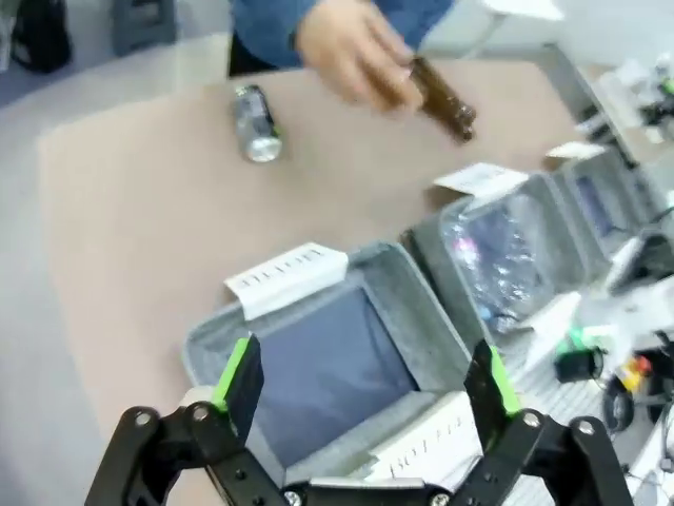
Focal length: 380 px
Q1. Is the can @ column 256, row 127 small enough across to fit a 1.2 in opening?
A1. no

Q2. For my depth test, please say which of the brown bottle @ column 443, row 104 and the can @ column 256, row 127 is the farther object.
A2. the brown bottle

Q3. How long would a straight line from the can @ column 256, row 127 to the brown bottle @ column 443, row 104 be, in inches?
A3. 14.1 in

